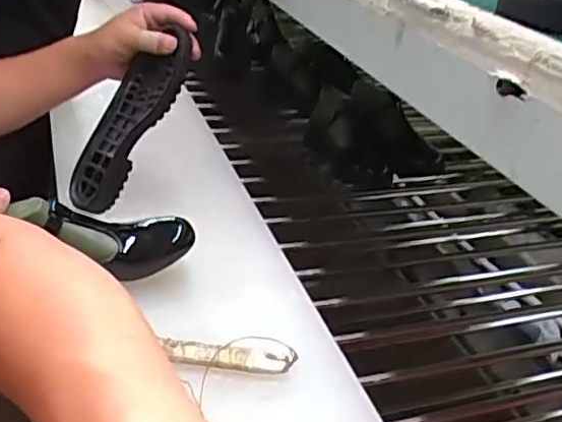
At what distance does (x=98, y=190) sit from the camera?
762mm

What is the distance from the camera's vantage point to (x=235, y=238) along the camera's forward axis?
832mm

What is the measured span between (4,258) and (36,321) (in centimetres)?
5.3

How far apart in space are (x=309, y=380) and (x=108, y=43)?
1.450 feet

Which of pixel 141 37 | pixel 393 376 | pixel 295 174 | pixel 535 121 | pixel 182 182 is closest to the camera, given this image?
pixel 535 121

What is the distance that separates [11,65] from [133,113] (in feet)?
0.491

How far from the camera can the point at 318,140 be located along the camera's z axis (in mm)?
1197

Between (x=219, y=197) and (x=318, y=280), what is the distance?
0.187 m

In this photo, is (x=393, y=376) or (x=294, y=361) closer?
(x=294, y=361)

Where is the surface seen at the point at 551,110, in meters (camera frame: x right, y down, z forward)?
(0.162, -0.060, 0.391)

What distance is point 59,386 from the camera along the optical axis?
267 millimetres

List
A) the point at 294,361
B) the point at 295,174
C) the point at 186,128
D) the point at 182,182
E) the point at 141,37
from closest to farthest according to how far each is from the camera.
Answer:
the point at 294,361, the point at 141,37, the point at 182,182, the point at 186,128, the point at 295,174

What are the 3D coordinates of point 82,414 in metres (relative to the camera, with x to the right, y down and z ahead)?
(-0.078, 0.080, 0.251)

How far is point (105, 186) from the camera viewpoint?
76.8 centimetres

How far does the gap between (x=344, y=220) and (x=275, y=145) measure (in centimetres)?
31.6

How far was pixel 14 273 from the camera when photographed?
31.8 centimetres

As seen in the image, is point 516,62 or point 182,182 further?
point 182,182

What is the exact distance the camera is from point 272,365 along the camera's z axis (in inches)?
23.11

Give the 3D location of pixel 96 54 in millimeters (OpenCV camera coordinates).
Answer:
(-212, -180, 739)

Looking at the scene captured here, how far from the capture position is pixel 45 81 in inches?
29.58

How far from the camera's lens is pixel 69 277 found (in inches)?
12.88

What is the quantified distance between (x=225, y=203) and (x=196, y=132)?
0.185m

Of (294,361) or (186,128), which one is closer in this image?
(294,361)
